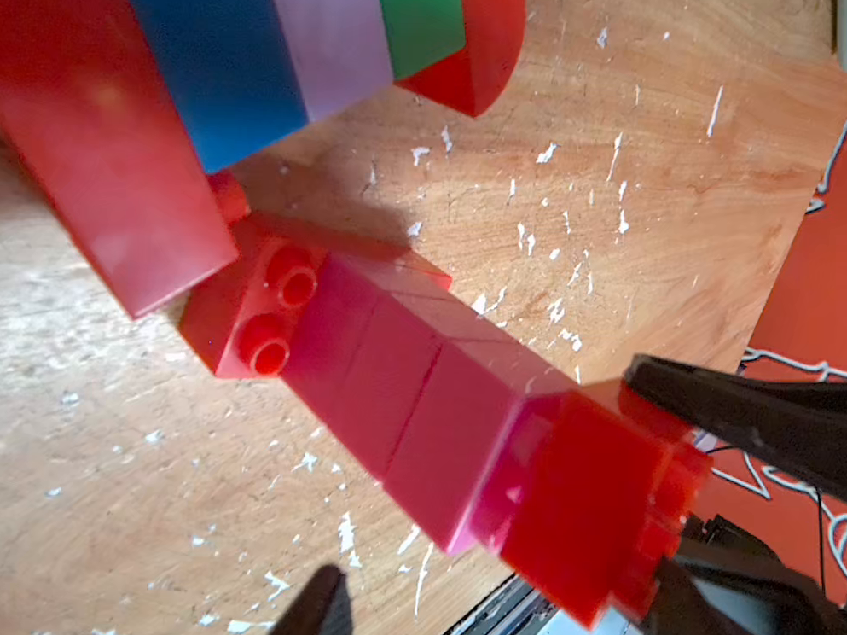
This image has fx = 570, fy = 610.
The red lego brick at (467, 81) is located 3.7in from the end effector's fingertips.
